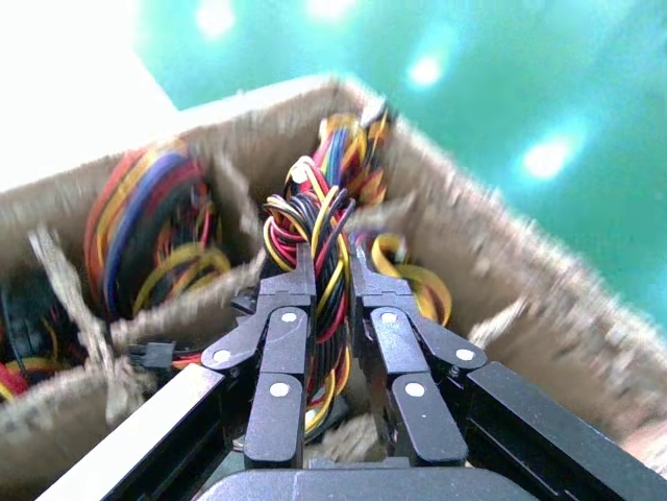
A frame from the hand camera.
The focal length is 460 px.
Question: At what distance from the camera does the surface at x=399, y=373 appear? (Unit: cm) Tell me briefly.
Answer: Approximately 9.4cm.

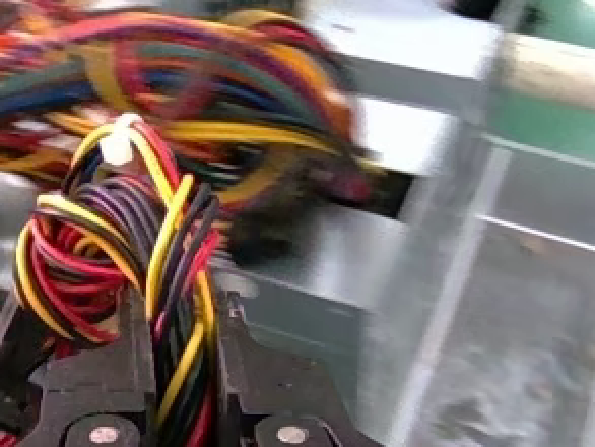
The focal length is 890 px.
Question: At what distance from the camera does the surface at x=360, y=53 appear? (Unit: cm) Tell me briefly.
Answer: Approximately 30.8cm.

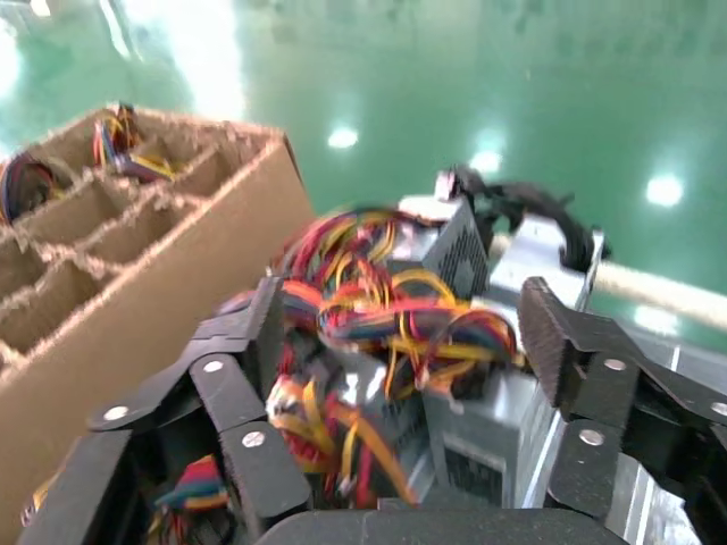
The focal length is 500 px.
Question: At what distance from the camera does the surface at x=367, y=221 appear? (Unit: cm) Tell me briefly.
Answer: Approximately 38.1cm.

